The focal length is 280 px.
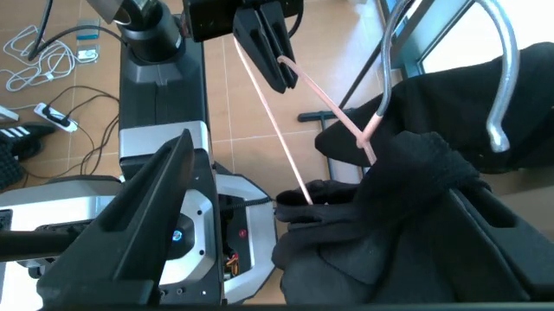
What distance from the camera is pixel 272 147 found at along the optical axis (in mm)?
1346

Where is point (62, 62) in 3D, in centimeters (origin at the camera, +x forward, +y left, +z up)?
(149.1, 114.1, 49.2)

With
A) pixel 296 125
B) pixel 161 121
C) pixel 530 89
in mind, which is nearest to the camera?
pixel 530 89

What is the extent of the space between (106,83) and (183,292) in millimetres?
1419

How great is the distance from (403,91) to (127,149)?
1.492 feet

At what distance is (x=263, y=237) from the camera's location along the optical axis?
1.048m

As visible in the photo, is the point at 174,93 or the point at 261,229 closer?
the point at 174,93

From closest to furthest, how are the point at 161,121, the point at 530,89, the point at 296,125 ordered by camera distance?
the point at 530,89
the point at 161,121
the point at 296,125

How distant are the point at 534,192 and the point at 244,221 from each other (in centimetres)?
86.6

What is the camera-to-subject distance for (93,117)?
4.647 feet

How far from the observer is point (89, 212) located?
15.98 inches

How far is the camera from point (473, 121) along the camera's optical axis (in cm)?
40.3

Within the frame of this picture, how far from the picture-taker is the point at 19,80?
1.474m

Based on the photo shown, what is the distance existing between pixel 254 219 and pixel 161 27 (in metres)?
0.776

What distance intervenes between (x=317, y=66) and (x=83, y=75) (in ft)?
4.063

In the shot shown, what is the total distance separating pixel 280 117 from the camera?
138.8cm

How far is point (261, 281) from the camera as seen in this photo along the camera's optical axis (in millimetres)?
1013

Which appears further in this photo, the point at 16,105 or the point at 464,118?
the point at 16,105

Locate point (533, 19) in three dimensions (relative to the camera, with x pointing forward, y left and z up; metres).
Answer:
(0.856, -0.787, 0.413)

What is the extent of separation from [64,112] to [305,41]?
1313 mm

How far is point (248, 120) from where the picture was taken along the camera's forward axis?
1382 mm

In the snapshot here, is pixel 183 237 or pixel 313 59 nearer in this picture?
pixel 183 237

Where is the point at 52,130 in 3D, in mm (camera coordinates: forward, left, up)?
(1383, 1111, 117)
